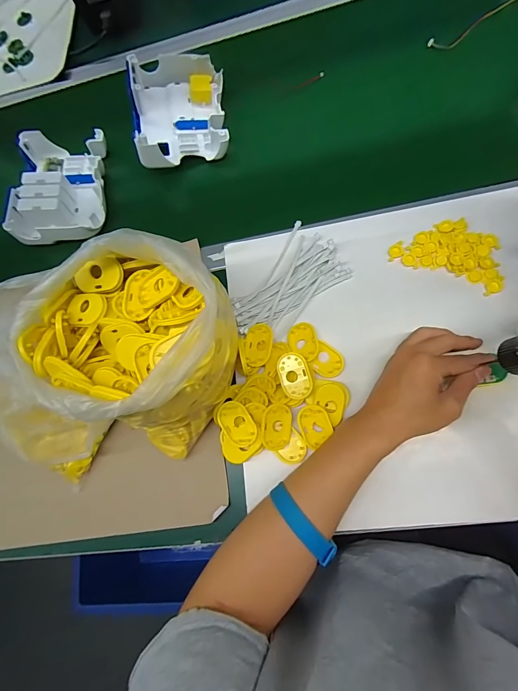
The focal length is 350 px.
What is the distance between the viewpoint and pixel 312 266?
45.3cm

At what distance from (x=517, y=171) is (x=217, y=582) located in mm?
731

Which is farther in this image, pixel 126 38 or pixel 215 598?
pixel 126 38

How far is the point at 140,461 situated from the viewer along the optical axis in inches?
20.94

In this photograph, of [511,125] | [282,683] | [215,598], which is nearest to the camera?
[282,683]

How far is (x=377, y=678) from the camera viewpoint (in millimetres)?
272

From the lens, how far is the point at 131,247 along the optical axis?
30.0cm

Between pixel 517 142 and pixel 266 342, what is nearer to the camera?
pixel 266 342

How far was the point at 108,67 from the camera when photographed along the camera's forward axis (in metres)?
0.664

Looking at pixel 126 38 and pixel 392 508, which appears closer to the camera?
pixel 392 508

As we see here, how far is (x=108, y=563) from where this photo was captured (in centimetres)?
91.0

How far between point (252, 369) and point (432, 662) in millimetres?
318

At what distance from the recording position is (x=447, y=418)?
0.338 metres

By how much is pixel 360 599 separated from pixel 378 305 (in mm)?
334

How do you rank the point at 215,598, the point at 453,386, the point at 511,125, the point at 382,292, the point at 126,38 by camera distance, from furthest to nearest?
the point at 126,38 > the point at 511,125 > the point at 382,292 > the point at 453,386 > the point at 215,598

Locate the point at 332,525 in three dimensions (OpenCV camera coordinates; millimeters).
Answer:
(73, 181, 347)

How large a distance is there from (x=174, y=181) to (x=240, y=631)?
615 mm

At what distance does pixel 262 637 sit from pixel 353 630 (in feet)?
0.277

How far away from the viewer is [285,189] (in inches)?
24.47

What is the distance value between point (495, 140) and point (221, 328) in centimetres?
56.9

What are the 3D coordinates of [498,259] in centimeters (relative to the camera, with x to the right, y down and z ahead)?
(29.1, -10.4, 41.9)

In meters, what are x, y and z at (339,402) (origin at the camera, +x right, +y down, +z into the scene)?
(0.094, 0.066, 0.401)

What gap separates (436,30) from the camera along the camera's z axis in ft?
2.220
